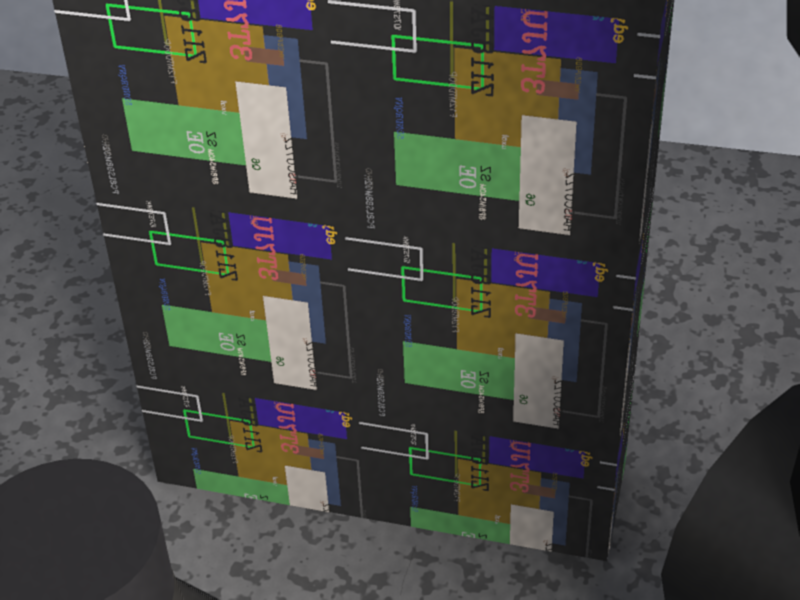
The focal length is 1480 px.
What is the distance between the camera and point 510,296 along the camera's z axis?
516 mm

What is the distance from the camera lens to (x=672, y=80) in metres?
2.237

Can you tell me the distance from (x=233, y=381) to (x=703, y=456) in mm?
208

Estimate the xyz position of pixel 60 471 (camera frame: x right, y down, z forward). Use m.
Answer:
(-0.054, 0.027, 0.234)

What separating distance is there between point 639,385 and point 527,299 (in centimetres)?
17.6

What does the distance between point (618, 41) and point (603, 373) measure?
13.9 centimetres

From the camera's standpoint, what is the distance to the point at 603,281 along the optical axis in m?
0.501

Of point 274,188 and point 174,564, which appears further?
point 174,564

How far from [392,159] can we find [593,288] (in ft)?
0.269

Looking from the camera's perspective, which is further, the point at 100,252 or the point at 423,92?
the point at 100,252

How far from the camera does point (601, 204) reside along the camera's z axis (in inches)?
18.87

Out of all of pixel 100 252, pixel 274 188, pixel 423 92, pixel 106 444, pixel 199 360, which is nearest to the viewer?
pixel 423 92

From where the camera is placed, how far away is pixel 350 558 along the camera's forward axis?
1.990 feet

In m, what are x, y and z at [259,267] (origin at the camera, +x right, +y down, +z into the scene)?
(-0.051, -0.012, 0.537)

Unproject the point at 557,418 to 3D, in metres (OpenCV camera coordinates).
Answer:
(0.059, 0.044, 0.551)

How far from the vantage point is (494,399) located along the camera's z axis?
55.3cm

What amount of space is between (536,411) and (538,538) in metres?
0.075

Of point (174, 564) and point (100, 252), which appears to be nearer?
point (174, 564)

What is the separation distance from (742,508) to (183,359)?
0.852 ft

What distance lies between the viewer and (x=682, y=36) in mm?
2325

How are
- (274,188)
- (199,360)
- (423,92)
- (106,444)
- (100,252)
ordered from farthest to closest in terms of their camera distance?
(100,252), (106,444), (199,360), (274,188), (423,92)

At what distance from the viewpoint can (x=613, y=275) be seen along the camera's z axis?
0.498 metres

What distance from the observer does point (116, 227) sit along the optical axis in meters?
0.541
